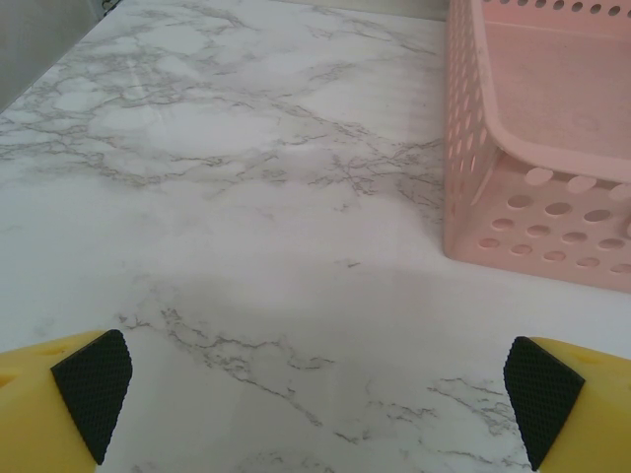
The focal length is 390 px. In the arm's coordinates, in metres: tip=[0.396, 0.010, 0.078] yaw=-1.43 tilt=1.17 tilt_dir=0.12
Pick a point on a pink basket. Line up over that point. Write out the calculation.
Pink basket: at (537, 147)
Where the gripper would land: (309, 419)
Gap right in the image ≈ 0.071 m
Gap up in the image ≈ 0.067 m
Image right, in the arm's axes = (cos(yaw), sin(yaw)) = (cos(-1.43), sin(-1.43)) = (0.140, -0.990)
Image up, in the arm's axes = (-sin(yaw), cos(yaw)) = (0.990, 0.140)
Move = gap right × image right + gap up × image up = 0.071 × (0.140, -0.990) + 0.067 × (0.990, 0.140) = (0.076, -0.061) m
Goal = tip + move = (0.396, 0.010) + (0.076, -0.061) = (0.472, -0.051) m
Distance to move = √(0.076² + (-0.061)²) = 0.097 m
Lined up to begin with (within 0.02 m)? 0.097 ≥ 0.02, so no
